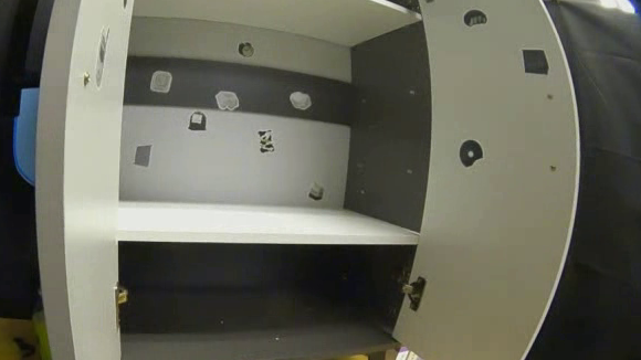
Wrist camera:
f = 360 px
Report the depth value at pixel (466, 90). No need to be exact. 50 centimeters
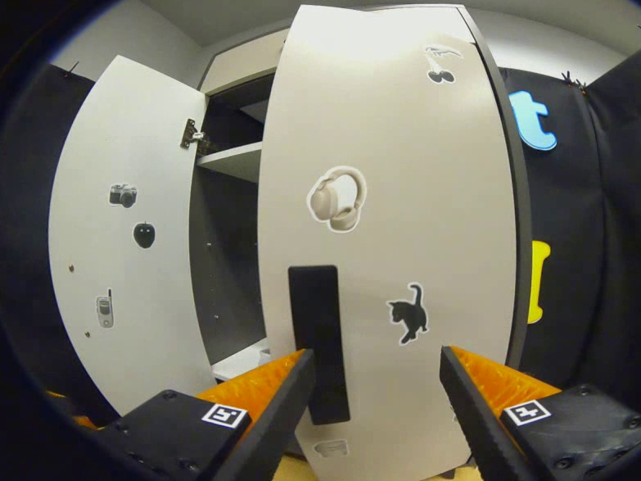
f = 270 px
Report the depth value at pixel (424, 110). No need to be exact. 23 centimeters
